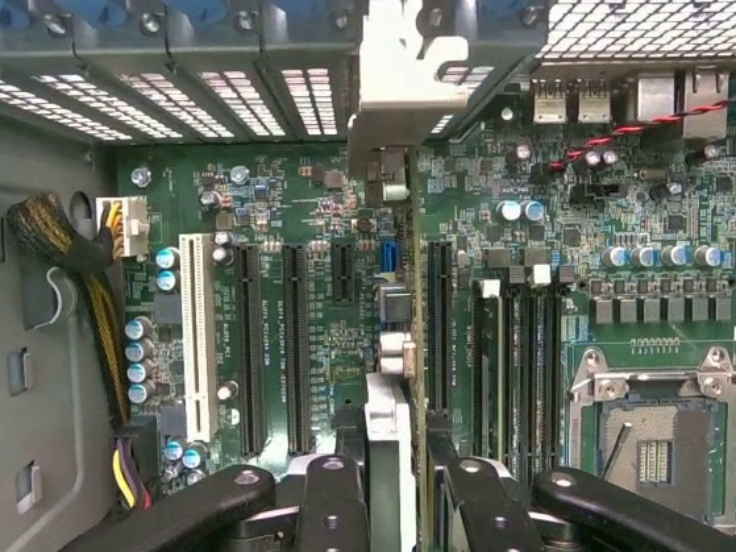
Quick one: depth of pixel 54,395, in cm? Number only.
18.5
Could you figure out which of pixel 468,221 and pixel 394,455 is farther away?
pixel 468,221
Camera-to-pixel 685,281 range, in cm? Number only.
22.8
